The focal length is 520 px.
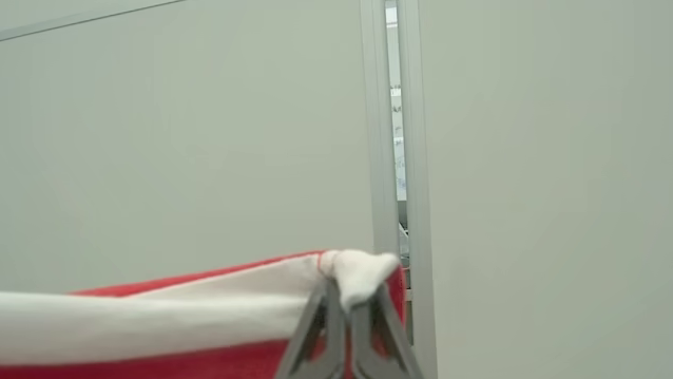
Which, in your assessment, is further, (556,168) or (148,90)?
(148,90)

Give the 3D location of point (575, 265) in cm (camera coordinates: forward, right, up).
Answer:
(68.7, 31.8, -10.1)

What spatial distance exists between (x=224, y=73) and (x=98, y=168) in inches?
10.11

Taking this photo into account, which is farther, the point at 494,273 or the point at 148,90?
the point at 148,90

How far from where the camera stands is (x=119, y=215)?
82.0cm

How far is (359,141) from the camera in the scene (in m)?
0.749

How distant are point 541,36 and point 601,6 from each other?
0.084 meters

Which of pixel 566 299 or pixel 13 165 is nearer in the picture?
pixel 566 299

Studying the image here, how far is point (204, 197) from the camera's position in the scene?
79.1 cm

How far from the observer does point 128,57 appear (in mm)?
849

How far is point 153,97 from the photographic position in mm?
829

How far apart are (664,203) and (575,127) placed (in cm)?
14.9

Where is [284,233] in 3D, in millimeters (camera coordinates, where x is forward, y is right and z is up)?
(757, -76, -66)

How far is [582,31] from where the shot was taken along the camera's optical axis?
729 mm

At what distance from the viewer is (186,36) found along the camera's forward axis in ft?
2.716

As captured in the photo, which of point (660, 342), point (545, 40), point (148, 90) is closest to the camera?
point (660, 342)

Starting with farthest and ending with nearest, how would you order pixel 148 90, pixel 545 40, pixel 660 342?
pixel 148 90 → pixel 545 40 → pixel 660 342

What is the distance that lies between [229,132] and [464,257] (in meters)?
0.391

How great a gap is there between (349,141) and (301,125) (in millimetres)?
77

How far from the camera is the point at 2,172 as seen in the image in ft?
2.896

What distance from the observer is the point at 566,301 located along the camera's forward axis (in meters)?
0.683

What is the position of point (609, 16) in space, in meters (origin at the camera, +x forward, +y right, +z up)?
(0.723, 0.364, 0.230)

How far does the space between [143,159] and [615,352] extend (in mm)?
732
